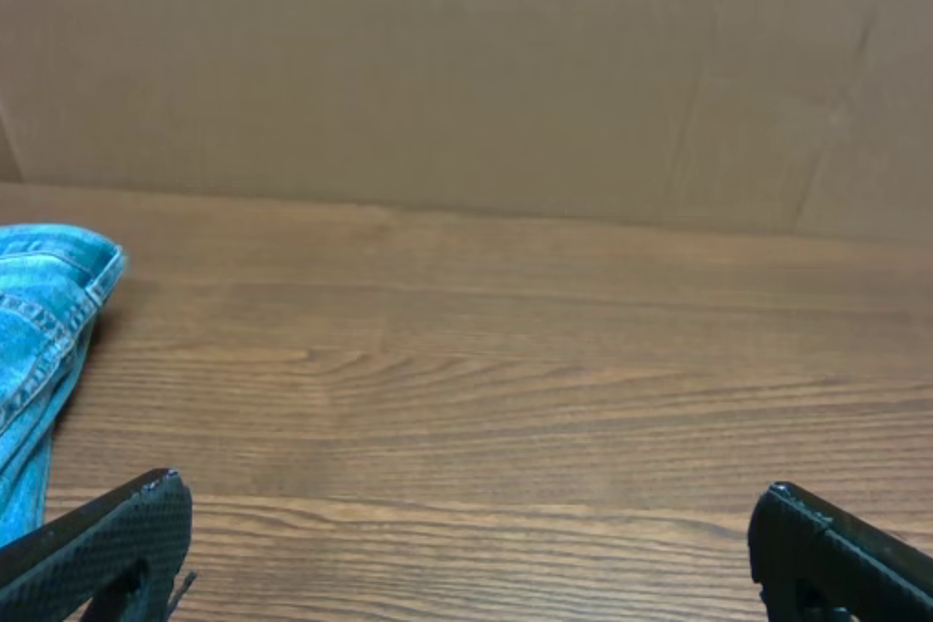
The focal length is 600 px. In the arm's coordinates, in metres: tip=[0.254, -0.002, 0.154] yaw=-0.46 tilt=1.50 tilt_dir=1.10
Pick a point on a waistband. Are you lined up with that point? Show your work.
Waistband: pixel (77, 246)
Spot straight below the gripper: below the picture
Error right in the picture ≈ -0.233 m
Error up in the picture ≈ 0.255 m
Picture right, in the arm's axes = (cos(yaw), sin(yaw)) = (cos(-0.46), sin(-0.46)) = (0.896, -0.444)
Picture up, in the arm's axes = (-sin(yaw), cos(yaw)) = (0.444, 0.896)
Move = error right · picture right + error up · picture up = -0.233 · (0.896, -0.444) + 0.255 · (0.444, 0.896) = (-0.096, 0.332) m
Target = tip + move = (0.254, -0.002) + (-0.096, 0.332) = (0.158, 0.330) m
Distance to move = √((-0.096)² + 0.332²) = 0.346 m
Lined up (within 0.02 m)? 0.346 ≥ 0.02, so no
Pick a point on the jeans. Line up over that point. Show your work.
Jeans: pixel (0, 291)
Spot straight below the gripper: below the picture
Error right in the picture ≈ -0.242 m
Error up in the picture ≈ 0.203 m
Picture right, in the arm's axes = (cos(yaw), sin(yaw)) = (cos(-0.46), sin(-0.46)) = (0.896, -0.444)
Picture up, in the arm's axes = (-sin(yaw), cos(yaw)) = (0.444, 0.896)
Move = error right · picture right + error up · picture up = -0.242 · (0.896, -0.444) + 0.203 · (0.444, 0.896) = (-0.127, 0.289) m
Target = tip + move = (0.254, -0.002) + (-0.127, 0.289) = (0.127, 0.287) m
Distance to move = √((-0.127)² + 0.289²) = 0.316 m
Lined up to begin with (within 0.02 m)? 0.316 ≥ 0.02, so no
